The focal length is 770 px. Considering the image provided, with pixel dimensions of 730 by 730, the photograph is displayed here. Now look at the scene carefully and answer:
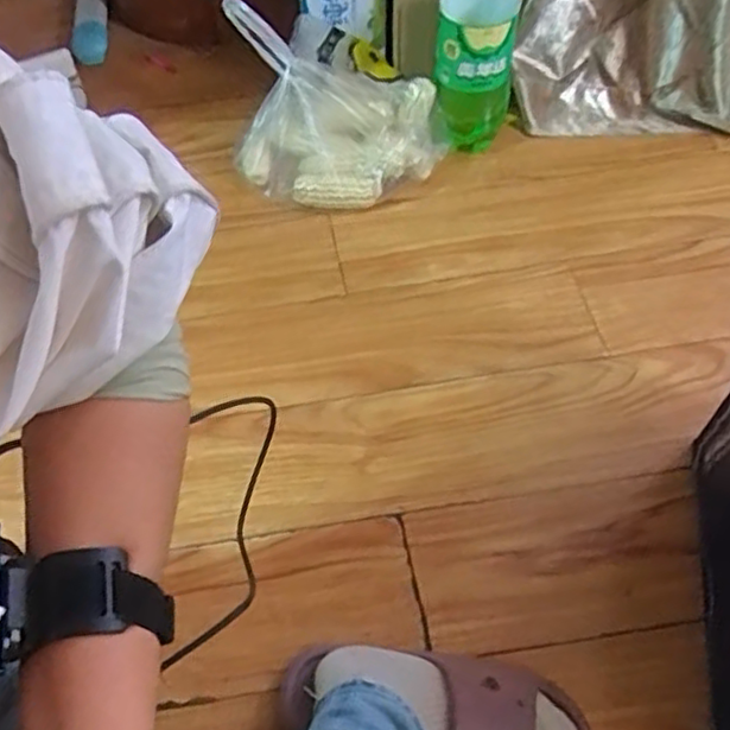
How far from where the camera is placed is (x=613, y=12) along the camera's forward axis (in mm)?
1093

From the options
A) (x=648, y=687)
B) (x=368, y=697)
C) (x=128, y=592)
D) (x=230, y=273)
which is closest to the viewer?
(x=128, y=592)

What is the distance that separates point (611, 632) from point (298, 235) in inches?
23.65

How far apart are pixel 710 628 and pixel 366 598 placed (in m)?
0.312

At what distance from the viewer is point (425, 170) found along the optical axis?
1.033 m

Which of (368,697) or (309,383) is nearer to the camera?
(368,697)

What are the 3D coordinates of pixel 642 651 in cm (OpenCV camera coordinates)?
(24.9, 25.9, 71.2)

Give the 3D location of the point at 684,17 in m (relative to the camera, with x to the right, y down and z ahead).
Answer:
(0.395, -0.435, 1.004)

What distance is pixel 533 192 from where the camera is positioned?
1.046 m

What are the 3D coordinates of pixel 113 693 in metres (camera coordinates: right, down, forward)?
(-0.099, 0.128, 0.289)

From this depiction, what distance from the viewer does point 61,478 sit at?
1.059ft

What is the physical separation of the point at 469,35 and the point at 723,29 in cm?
31.9

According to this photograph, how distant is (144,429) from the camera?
0.335m

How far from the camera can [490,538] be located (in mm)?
773

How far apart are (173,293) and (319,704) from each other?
402 millimetres

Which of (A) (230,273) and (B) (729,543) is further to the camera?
(A) (230,273)

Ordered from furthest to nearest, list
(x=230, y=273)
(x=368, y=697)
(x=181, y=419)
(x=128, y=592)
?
(x=230, y=273)
(x=368, y=697)
(x=181, y=419)
(x=128, y=592)

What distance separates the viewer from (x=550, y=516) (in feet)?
2.577

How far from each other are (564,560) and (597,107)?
0.665 m

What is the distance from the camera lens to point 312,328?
913 millimetres

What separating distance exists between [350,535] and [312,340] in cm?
24.4

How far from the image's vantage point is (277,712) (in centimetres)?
67.6
